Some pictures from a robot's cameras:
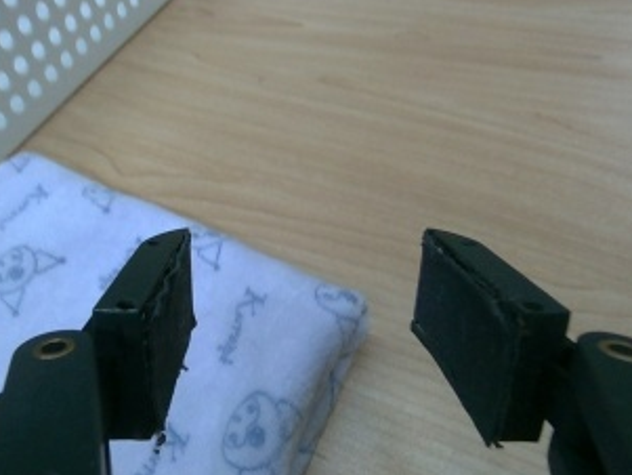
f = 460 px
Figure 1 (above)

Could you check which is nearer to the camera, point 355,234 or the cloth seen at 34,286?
The cloth seen at 34,286.
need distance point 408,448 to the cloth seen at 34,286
About 0.145 meters.
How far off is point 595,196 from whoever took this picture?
About 0.207 meters.
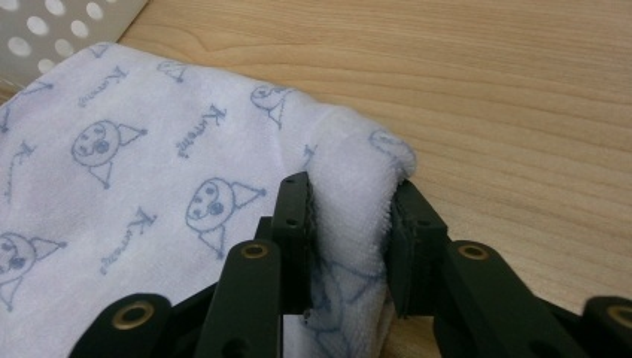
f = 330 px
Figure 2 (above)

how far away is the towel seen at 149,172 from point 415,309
About 0.092 meters.
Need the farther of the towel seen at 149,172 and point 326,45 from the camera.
Point 326,45.
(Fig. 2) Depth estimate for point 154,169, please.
About 0.110 meters.
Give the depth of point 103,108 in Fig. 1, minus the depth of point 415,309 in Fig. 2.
0.197 meters.
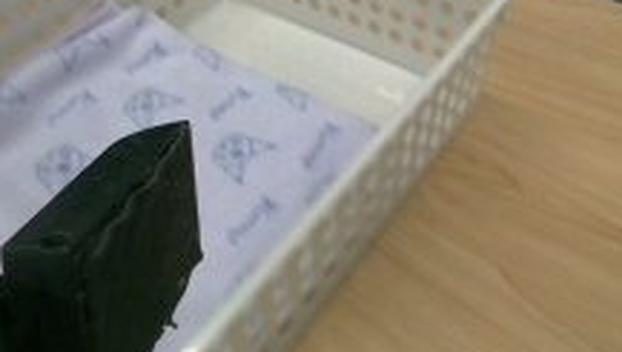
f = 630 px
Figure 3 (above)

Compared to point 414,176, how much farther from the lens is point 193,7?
About 0.105 meters.
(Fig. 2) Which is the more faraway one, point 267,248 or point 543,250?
Point 543,250.
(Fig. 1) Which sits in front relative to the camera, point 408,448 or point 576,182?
Point 408,448.
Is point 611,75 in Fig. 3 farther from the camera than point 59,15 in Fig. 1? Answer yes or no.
Yes.
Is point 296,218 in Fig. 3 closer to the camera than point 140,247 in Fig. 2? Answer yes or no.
No.
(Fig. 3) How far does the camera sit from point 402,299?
About 0.276 meters.
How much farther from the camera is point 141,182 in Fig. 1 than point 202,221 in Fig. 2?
0.132 meters.
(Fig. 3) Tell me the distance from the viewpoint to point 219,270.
About 0.277 meters.
